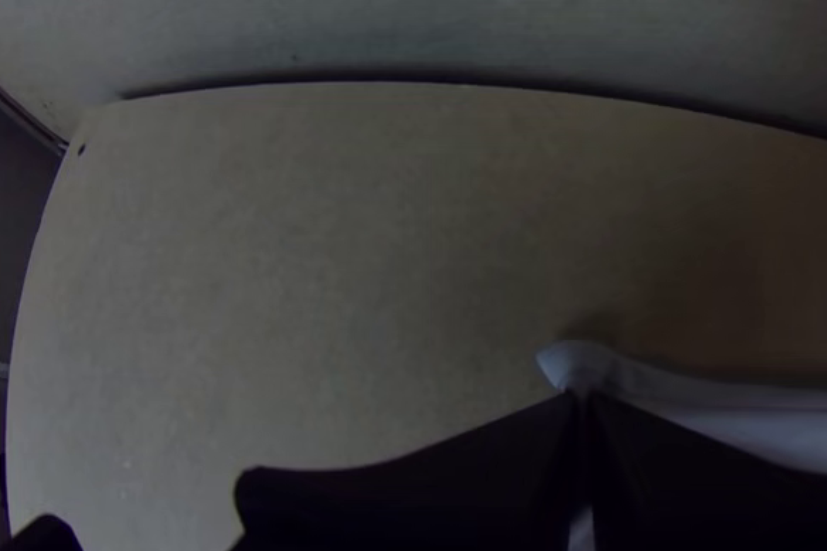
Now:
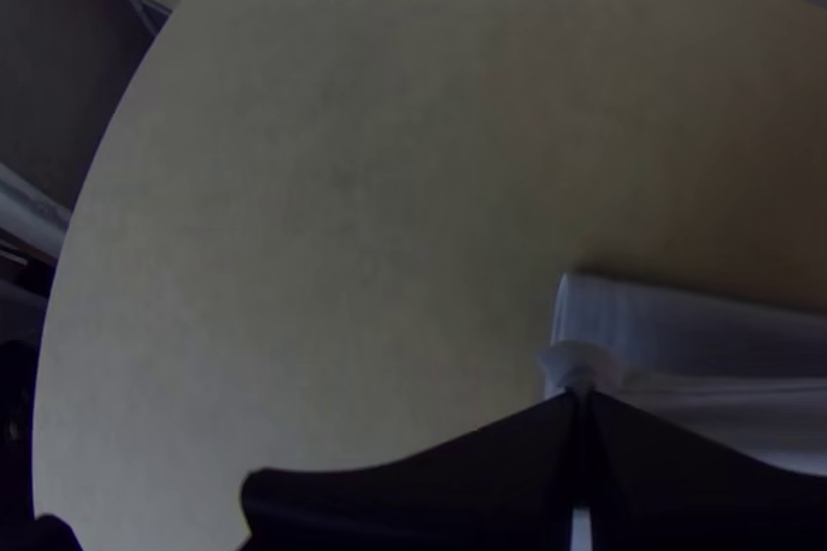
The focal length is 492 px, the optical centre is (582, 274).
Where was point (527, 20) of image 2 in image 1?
[418, 361]
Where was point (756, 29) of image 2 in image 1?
out of view
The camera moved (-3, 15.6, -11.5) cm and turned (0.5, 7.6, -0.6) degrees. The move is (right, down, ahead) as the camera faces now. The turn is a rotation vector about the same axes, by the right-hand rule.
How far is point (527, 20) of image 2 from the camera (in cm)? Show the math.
Same point in image 1: (418, 361)
Lens distortion: too large to triangulate
Estimated depth ≈ 23.0 cm
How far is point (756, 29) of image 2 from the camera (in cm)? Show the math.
Same point in image 1: out of view, so can't triangulate
Estimated depth ≈ 25.8 cm
